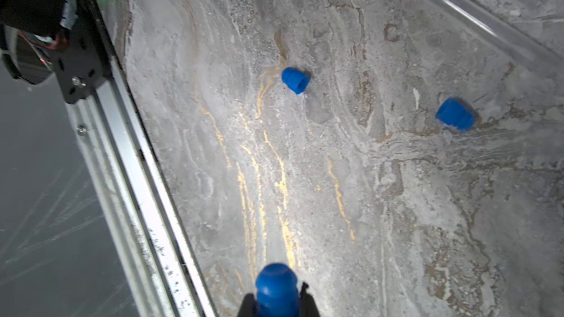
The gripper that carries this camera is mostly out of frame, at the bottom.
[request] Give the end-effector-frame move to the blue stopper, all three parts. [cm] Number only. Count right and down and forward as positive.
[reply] [-0.4, -0.9, -0.5]
